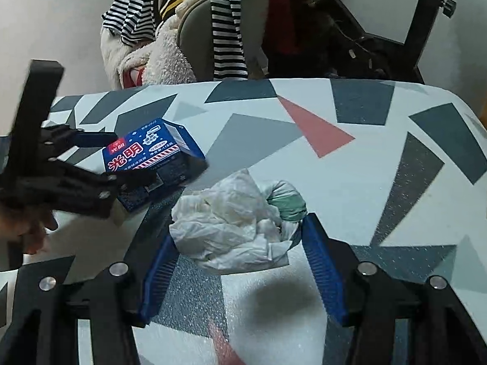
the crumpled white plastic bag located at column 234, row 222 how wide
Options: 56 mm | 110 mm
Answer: 56 mm
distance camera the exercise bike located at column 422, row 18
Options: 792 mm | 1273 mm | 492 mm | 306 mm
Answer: 492 mm
